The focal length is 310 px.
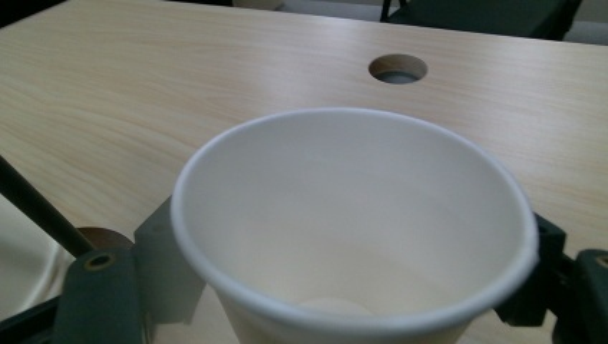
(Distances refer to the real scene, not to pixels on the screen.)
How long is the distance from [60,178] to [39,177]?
0.018 m

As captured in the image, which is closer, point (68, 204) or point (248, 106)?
point (68, 204)

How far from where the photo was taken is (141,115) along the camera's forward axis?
10.32 inches

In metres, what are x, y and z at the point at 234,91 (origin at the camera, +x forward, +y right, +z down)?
(0.273, -0.060, -0.071)

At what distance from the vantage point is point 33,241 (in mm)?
105

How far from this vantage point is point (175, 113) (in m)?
0.259

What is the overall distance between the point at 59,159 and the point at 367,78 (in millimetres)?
252

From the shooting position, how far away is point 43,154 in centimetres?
24.0

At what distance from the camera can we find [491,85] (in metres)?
0.243

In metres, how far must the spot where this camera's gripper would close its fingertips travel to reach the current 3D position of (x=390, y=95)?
0.163

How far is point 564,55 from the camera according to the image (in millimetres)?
262

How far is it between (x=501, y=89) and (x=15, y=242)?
0.967ft

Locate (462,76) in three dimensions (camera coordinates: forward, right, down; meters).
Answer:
(0.255, 0.131, -0.078)

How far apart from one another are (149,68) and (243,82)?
11.2 cm

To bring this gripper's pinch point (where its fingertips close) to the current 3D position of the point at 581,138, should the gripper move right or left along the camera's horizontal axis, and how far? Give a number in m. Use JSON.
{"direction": "right", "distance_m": 0.168}

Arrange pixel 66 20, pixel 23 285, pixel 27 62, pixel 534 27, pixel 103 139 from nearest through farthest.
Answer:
pixel 23 285 → pixel 103 139 → pixel 27 62 → pixel 66 20 → pixel 534 27

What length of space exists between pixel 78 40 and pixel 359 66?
356mm

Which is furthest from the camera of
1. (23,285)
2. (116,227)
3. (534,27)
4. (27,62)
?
(534,27)

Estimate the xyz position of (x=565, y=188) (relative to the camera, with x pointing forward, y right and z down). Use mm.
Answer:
(173, 147, 10)

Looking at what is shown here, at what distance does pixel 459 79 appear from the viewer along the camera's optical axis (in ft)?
0.828

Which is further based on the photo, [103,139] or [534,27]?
[534,27]

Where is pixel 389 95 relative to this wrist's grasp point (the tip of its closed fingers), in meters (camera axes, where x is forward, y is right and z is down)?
(0.136, 0.060, -0.067)

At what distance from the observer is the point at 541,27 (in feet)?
2.546

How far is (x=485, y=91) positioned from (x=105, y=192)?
28.5cm

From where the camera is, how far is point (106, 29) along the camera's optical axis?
15.91 inches

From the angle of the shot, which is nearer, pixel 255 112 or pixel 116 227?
pixel 116 227

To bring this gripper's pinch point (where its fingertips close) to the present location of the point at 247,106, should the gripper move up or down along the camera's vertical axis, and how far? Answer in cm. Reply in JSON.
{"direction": "up", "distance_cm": 6.0}
